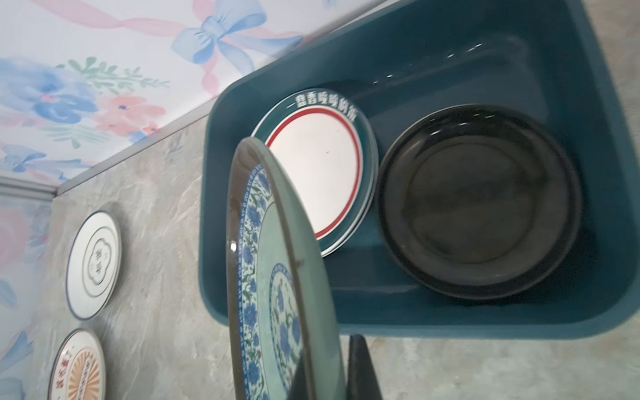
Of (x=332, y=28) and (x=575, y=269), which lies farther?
(x=332, y=28)

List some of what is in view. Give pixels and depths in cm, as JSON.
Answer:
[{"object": "bin", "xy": [608, 152], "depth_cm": 16.9}, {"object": "teal-rimmed white plate", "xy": [316, 171], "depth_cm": 32.0}, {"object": "black plate", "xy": [480, 202], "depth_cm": 24.1}]

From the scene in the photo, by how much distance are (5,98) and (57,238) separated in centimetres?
33.4

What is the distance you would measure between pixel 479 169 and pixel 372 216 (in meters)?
0.106

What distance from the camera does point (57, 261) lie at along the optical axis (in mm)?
659

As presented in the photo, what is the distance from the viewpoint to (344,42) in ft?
0.923

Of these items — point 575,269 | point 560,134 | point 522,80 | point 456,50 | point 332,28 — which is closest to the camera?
point 575,269

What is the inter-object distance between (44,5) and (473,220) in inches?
19.71

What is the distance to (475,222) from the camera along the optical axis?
0.790ft

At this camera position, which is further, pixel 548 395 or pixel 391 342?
pixel 391 342

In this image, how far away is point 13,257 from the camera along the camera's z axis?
699 mm

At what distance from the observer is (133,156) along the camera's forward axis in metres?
0.574

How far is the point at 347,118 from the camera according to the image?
0.301 m

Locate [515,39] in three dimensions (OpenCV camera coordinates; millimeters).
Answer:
(172, -131, 249)

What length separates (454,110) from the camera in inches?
10.01

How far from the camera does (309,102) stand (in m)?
0.330

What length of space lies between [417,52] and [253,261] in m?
0.244

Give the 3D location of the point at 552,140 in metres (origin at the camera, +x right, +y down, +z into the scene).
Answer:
(0.174, -0.042, 0.214)
